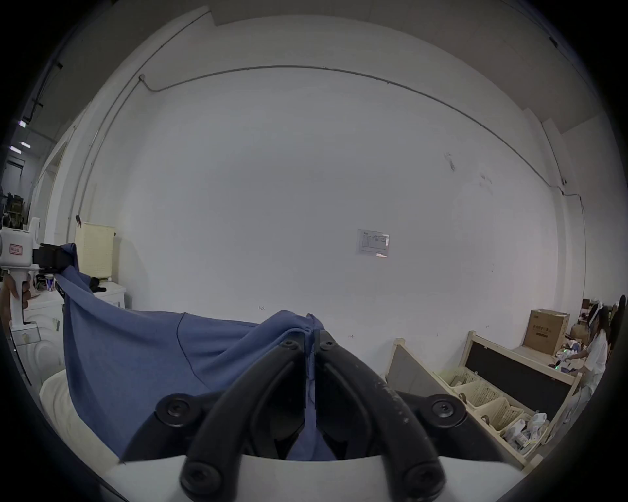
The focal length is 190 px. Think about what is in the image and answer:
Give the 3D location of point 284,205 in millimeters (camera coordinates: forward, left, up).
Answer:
(1161, 190, 298)

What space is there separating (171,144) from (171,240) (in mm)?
872

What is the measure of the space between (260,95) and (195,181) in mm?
926

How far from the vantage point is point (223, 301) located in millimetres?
1125

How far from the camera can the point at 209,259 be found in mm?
1129

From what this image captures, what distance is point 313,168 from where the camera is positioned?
3.865 ft

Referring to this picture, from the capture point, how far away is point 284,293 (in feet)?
3.76

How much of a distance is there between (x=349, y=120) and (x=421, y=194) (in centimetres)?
80.6

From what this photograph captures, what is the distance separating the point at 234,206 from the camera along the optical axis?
3.755 feet

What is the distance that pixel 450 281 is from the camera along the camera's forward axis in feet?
3.91

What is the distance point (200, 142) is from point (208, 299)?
1.22 m

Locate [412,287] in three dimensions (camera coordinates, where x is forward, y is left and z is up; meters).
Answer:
(1.179, -0.693, -0.252)

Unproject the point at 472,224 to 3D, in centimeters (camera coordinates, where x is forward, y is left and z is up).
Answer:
(122.2, -138.1, 23.8)

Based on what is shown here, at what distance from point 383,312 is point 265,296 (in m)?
0.79

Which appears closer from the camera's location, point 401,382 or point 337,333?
point 401,382

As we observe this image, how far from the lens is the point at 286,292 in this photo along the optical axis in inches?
45.10

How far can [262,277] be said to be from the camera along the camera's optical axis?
3.748 feet

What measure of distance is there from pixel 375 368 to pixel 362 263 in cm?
79.1

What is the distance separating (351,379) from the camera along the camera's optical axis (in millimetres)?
60

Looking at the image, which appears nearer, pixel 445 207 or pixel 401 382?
pixel 401 382
